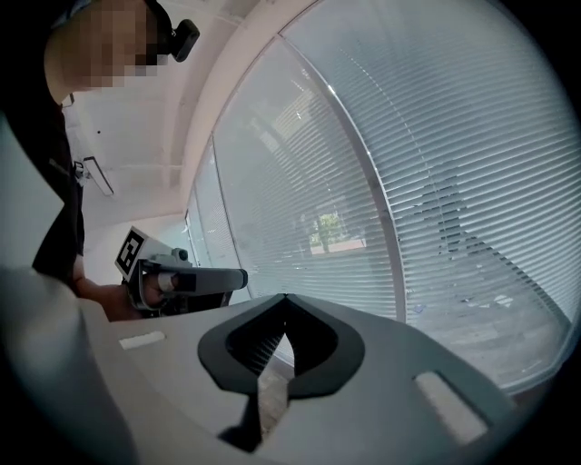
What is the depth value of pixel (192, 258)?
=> 119.0 inches.
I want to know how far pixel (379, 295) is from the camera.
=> 17.3 inches or so.
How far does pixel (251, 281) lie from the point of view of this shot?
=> It's about 42.8 inches away.
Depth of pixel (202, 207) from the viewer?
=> Around 66.2 inches.
